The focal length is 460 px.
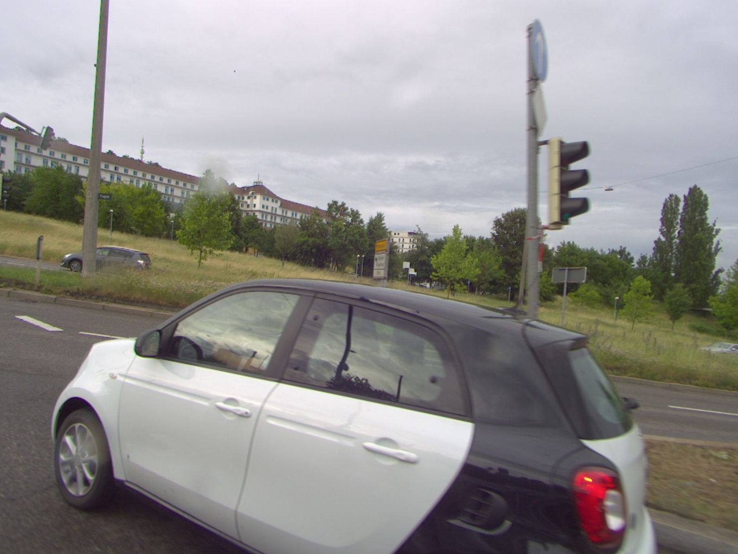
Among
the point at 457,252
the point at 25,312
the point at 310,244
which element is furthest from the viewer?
the point at 310,244

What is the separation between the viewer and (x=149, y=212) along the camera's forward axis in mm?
74720

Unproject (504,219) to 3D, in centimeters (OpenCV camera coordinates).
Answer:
(2214, -904, 7576)

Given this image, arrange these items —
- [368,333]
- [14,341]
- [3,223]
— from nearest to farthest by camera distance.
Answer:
[368,333]
[14,341]
[3,223]

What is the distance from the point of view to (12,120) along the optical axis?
53.4ft

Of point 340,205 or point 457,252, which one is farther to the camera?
point 340,205

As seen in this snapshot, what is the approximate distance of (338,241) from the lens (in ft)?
234

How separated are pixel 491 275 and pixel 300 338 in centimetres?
6170

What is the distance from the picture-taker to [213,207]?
1385 inches

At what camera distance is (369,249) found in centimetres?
7652

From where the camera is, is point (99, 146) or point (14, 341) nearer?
point (14, 341)

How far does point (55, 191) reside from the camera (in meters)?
76.6

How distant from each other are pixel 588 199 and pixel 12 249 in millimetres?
35259

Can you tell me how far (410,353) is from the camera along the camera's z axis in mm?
3212

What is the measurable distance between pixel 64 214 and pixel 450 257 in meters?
71.9

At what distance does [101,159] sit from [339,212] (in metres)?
58.7

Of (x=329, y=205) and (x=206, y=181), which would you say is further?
(x=329, y=205)

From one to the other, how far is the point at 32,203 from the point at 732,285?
102m

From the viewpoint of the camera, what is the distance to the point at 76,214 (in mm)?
78175

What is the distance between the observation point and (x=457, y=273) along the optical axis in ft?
129

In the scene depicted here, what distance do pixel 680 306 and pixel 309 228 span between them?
5721cm

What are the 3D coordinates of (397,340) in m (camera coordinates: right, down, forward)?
(0.14, 0.30, 2.27)

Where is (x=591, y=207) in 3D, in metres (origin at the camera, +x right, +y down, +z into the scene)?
(2.18, -0.66, 4.58)
